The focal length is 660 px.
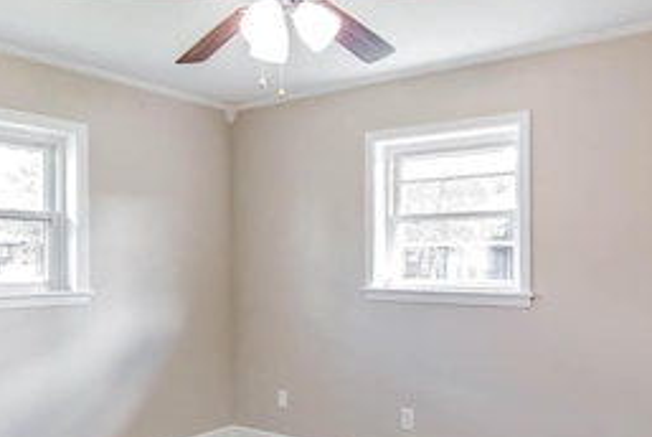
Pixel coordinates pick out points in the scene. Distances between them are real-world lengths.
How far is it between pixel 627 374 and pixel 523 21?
1717 millimetres

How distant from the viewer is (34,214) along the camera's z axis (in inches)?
139

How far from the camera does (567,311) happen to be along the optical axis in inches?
129

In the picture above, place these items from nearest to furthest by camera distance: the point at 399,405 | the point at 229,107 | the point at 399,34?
the point at 399,34, the point at 399,405, the point at 229,107

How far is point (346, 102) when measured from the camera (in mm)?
4117

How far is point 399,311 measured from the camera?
3823mm

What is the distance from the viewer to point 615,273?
3158mm

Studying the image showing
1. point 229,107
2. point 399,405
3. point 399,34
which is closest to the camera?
point 399,34

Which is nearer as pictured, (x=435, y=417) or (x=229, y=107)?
(x=435, y=417)

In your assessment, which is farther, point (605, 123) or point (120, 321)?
point (120, 321)

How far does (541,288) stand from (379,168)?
1.21 meters

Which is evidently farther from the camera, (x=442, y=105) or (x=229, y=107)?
(x=229, y=107)

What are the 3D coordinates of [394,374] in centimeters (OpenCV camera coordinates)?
(40, 93, 383)

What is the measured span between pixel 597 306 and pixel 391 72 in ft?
5.61

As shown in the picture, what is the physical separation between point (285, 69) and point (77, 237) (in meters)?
1.50

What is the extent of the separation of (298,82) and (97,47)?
3.97ft

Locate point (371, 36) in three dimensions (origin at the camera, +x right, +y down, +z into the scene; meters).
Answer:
(0.16, -0.63, 2.35)

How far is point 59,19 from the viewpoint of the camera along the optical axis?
2.99 metres

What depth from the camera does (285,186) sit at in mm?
4358

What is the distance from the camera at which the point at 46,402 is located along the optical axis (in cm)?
344

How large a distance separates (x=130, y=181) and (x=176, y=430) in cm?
162

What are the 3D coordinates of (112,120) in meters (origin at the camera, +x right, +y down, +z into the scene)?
(-1.25, -0.56, 3.86)

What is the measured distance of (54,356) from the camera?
3.49 meters
